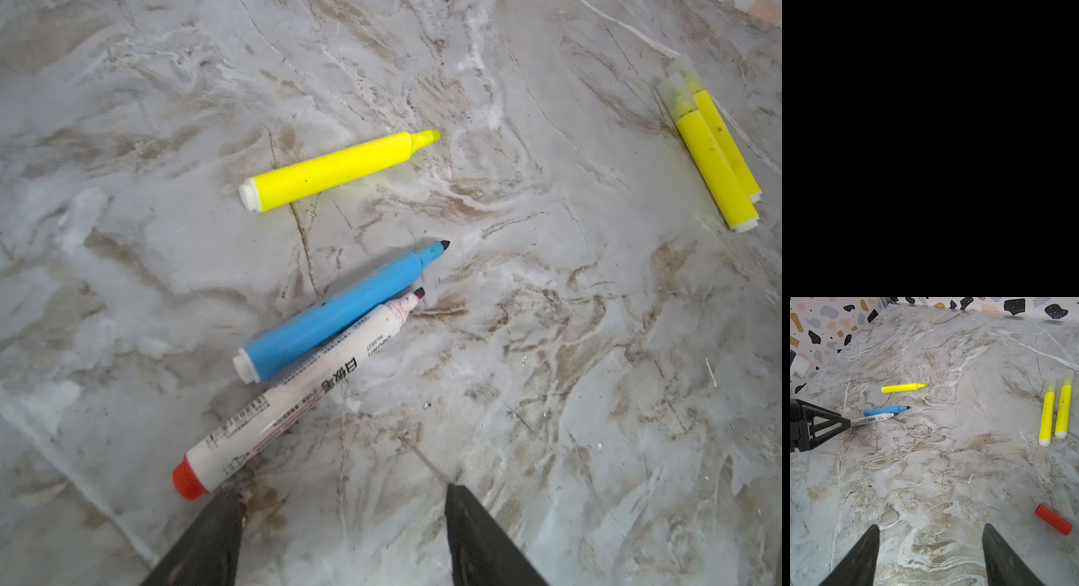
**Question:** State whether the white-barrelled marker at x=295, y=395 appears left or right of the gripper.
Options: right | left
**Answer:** left

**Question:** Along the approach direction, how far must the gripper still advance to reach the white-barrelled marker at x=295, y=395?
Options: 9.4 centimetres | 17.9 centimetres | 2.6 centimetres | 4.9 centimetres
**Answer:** 4.9 centimetres

